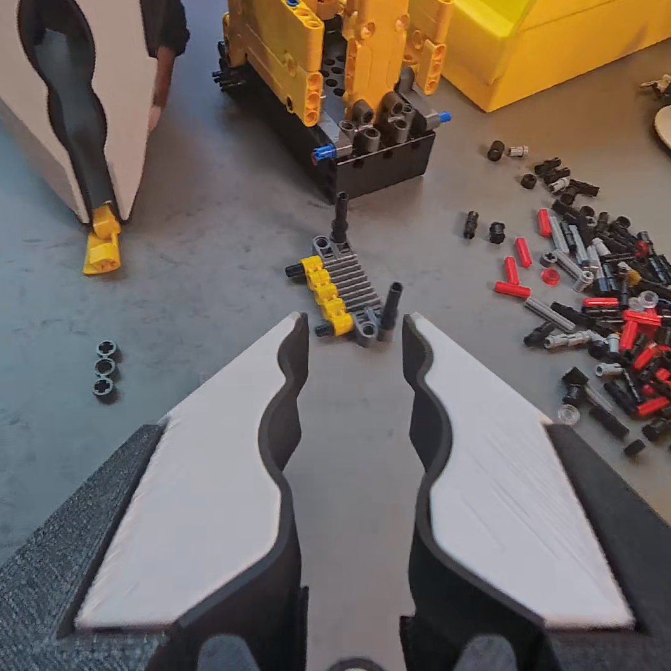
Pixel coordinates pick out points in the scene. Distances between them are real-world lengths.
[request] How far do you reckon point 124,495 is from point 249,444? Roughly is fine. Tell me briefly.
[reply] About 2 centimeters.
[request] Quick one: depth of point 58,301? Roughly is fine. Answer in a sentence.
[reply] The depth is 21 centimeters.
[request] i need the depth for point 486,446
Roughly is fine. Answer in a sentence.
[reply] It's about 9 centimeters away.
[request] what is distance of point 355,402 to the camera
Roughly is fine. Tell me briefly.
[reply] Close to 20 centimeters.
